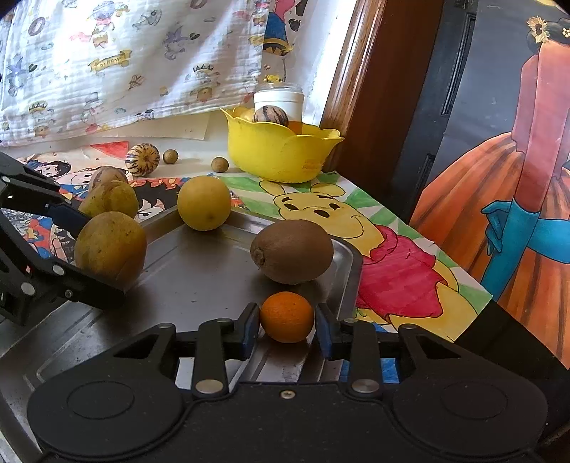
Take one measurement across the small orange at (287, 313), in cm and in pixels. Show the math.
True span ≈ 3.0 cm
Endpoints: (287, 291), (287, 343)
Span in pixels = 343 − 291 = 52 px
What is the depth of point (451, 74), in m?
0.452
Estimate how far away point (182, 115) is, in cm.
43.4
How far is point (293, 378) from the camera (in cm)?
14.0
